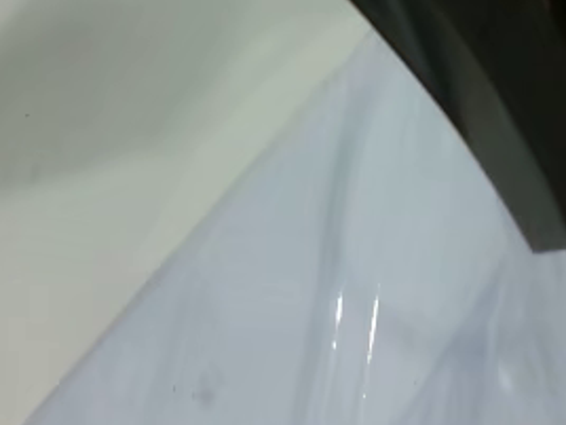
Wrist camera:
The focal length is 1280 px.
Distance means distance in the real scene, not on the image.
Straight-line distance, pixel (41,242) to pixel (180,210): 66 millimetres.
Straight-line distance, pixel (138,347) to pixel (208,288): 30 millimetres.
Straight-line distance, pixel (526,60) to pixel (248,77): 280 millimetres.
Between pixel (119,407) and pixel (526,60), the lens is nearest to pixel (526,60).
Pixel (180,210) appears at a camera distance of 399 millimetres.
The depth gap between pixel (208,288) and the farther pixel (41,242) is 66 millimetres.
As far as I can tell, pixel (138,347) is 383 millimetres from the camera.
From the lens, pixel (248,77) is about 407 millimetres away.
